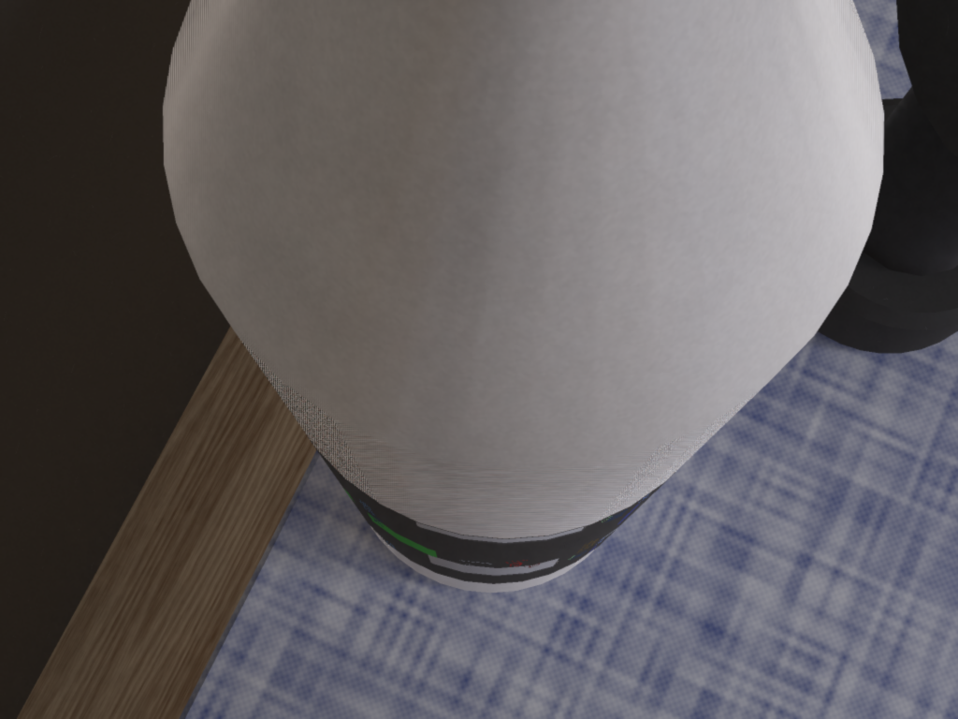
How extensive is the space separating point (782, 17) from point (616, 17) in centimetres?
2.1

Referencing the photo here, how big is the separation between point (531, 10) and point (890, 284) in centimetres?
28.1

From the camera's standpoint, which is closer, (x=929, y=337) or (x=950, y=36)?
(x=950, y=36)

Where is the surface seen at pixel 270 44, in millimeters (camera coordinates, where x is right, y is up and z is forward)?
(-20, 30, 115)

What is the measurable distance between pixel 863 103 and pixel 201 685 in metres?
0.281

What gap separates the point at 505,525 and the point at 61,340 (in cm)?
58.4

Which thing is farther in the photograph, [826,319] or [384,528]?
[826,319]

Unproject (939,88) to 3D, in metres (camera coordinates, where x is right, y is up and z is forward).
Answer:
(0.100, 0.058, 0.263)

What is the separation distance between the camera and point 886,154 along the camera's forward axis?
31.9cm

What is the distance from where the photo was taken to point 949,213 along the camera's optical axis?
309mm

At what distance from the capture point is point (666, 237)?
0.115 meters

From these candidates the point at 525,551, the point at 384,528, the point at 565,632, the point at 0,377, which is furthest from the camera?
the point at 0,377

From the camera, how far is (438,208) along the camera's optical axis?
111 mm

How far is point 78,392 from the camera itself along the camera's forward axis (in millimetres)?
776

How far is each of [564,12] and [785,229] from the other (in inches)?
1.65

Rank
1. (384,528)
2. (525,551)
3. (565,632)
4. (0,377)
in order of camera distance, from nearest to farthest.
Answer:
(525,551) < (384,528) < (565,632) < (0,377)

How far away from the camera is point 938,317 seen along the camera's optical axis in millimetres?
350

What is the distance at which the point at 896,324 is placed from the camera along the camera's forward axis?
13.83 inches

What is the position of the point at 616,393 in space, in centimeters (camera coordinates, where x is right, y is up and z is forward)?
(1.5, -0.4, 13.0)

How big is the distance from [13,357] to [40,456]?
113 mm

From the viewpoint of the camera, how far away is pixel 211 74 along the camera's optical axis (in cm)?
13.0

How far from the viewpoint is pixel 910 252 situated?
33.7 cm

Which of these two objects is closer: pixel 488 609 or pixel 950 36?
pixel 950 36
